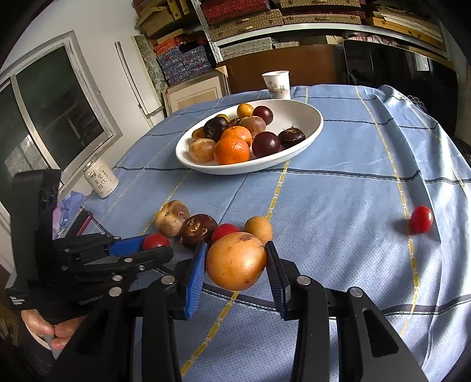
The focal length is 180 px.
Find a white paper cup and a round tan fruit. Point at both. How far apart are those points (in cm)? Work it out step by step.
White paper cup: at (277, 81), depth ≈ 38.0 cm
Round tan fruit: at (236, 260), depth ≈ 10.1 cm
Gap across the image ≈ 35.2 cm
Depth gap = 38.0 − 10.1 = 27.9 cm
Distance = √(gap across the image² + depth gap²) = √(35.2² + 27.9²) = 44.9 cm
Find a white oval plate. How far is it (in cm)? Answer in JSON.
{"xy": [290, 113], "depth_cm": 31.8}
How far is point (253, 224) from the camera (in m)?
0.159
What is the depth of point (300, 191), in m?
0.199
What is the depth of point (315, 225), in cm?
16.4
